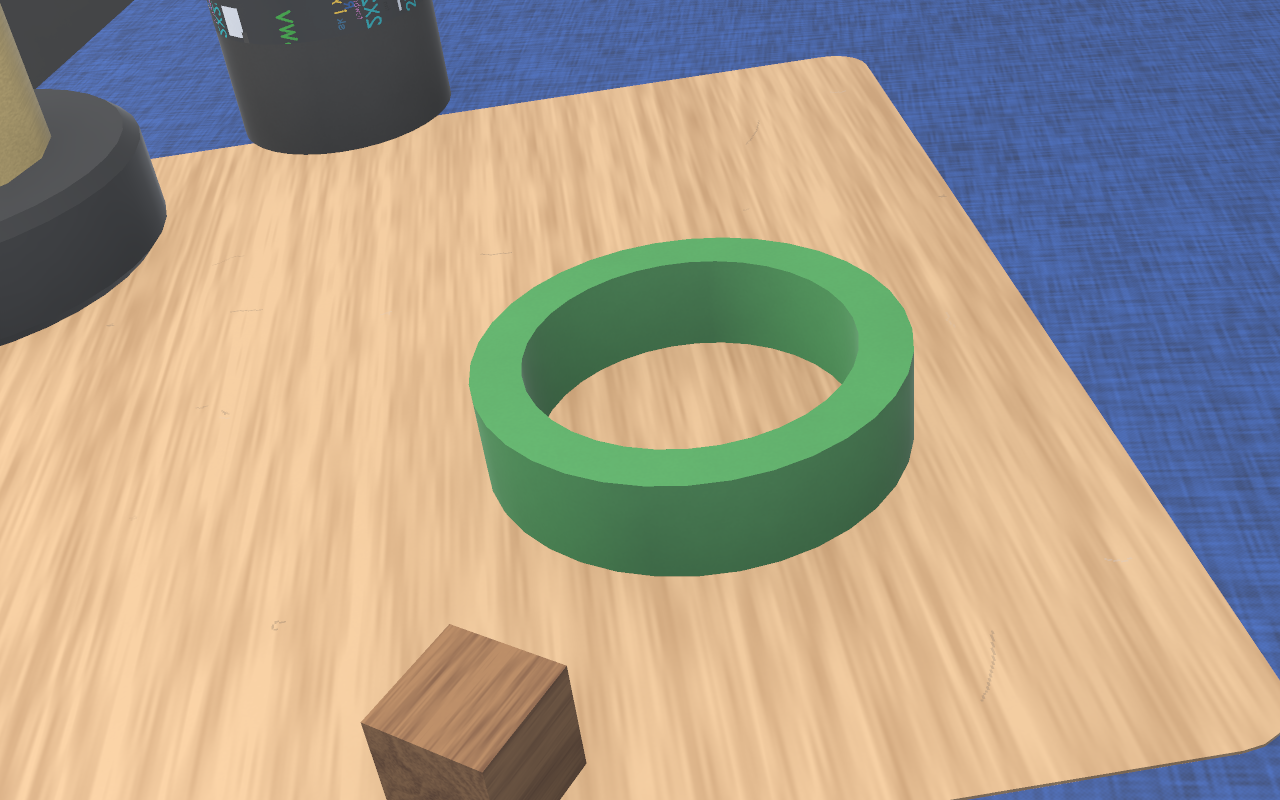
In this picture, how far from the camera is the cube at (476, 725)? [cm]
=> Close to 22.7 cm.
what depth is the spot at (683, 251) at
[cm]
=> That's 35.0 cm.
What's the camera's distance to the spot at (251, 95)? [cm]
=> It's roughly 48.0 cm from the lens.
